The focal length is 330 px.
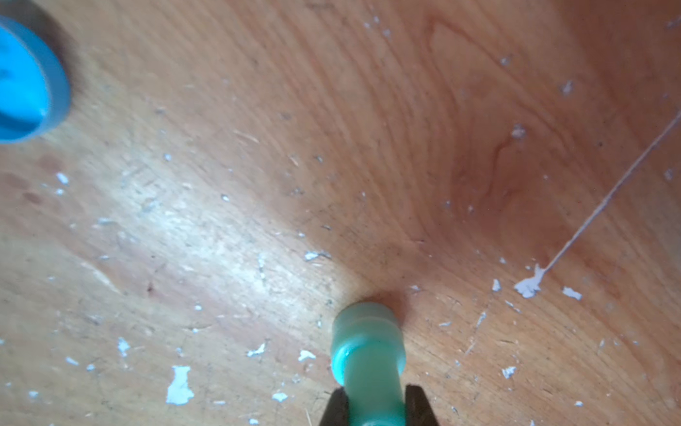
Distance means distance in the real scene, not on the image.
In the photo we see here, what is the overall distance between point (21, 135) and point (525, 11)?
0.13 metres

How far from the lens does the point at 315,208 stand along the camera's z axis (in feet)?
0.34

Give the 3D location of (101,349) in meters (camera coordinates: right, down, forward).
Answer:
(-0.081, 0.044, 0.122)

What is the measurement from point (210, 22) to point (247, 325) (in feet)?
0.29

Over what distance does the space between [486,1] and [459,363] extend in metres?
0.12

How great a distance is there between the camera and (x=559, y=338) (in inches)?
5.11

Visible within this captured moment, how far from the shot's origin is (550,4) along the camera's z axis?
0.08 metres

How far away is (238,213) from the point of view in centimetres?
10.4

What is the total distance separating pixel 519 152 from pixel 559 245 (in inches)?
1.59

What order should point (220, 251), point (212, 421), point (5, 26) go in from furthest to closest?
point (212, 421)
point (220, 251)
point (5, 26)

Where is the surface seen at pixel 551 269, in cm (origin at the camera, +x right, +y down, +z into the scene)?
(8.1, 2.0, 11.6)

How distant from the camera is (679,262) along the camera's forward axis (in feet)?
0.39

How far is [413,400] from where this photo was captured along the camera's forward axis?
0.276 ft

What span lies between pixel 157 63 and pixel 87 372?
10.4 centimetres

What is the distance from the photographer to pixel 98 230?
105 mm

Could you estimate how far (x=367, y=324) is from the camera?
10.8cm

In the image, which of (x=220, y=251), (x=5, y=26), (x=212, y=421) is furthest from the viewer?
(x=212, y=421)

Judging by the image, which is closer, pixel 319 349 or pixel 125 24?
pixel 125 24

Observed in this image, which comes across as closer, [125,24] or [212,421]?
[125,24]

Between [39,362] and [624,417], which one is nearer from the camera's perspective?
[39,362]

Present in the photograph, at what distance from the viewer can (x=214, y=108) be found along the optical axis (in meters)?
0.09

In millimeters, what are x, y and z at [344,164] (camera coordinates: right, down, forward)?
(2, -14, 99)

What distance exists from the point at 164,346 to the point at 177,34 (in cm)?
9.4
